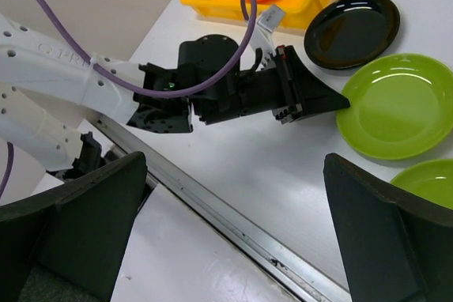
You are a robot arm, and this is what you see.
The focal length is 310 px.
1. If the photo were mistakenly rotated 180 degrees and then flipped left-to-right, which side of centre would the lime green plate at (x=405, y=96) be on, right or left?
Right
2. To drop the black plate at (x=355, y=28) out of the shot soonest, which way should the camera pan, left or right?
Left
